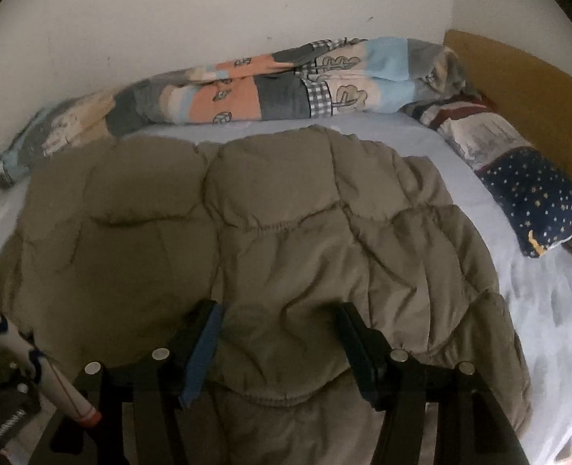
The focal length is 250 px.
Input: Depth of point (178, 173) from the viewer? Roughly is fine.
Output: 6 inches
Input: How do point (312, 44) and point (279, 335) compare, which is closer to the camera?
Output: point (279, 335)
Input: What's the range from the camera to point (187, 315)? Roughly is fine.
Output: 4 inches
